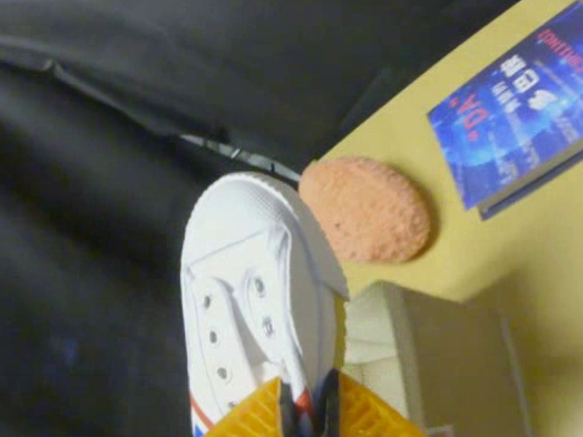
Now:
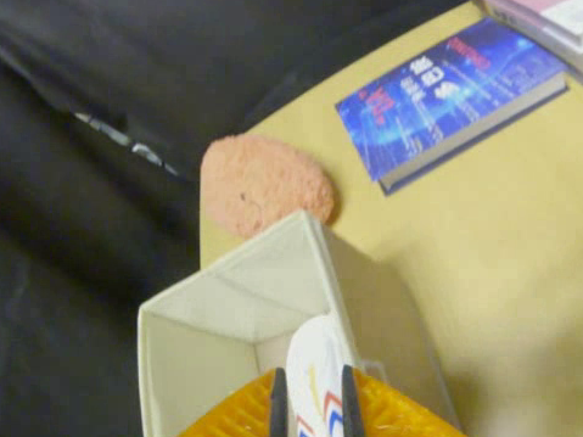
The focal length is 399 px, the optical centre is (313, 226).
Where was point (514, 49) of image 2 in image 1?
out of view
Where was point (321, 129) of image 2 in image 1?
[417, 141]
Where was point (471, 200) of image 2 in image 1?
[569, 232]
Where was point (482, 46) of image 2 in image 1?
[577, 41]
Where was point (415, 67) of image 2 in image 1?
[507, 68]
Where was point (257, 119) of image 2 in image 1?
[358, 120]
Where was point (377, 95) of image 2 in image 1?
[469, 104]
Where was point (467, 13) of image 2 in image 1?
out of view
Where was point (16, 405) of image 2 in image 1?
[142, 415]
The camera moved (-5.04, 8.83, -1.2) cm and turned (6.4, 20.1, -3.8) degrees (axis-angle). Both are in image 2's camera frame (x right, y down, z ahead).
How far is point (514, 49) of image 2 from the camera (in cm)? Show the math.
Match in image 1: out of view, so can't triangulate
Estimated depth: about 39.6 cm
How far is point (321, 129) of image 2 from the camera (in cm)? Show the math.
Match in image 1: (417, 141)
Lens distortion: too large to triangulate
Estimated depth: about 58.7 cm
